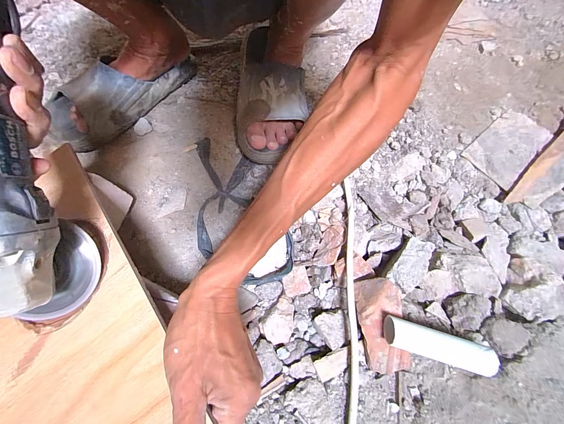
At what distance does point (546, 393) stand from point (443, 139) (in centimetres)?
37.6

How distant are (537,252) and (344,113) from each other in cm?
37.7

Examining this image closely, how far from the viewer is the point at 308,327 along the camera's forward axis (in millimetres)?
360

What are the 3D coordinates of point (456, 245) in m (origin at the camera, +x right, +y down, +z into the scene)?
(0.254, 0.049, 0.382)

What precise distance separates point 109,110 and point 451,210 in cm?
58.5

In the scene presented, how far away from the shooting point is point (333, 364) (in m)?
0.320

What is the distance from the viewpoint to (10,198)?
18.7cm

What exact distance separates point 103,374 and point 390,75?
1.179 ft

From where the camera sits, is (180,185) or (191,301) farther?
(180,185)

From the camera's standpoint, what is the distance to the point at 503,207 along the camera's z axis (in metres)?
0.416

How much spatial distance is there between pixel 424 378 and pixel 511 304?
0.153 metres

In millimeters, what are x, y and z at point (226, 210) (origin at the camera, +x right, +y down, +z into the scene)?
(-87, -3, 412)

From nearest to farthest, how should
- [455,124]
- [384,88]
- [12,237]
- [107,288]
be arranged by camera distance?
1. [12,237]
2. [384,88]
3. [107,288]
4. [455,124]

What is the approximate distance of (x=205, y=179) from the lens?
1.410 ft

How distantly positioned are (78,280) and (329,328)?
28.6 cm

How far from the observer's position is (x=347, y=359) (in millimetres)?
322

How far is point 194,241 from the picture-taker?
1.285 ft

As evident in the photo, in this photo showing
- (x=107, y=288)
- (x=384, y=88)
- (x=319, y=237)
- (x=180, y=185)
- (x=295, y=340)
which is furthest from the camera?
(x=180, y=185)

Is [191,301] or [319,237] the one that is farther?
[319,237]

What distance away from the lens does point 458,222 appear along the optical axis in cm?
40.9

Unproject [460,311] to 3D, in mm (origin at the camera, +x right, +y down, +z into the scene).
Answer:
(232, 129, 340)

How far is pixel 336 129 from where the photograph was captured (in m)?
0.238

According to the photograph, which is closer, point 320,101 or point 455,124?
point 320,101
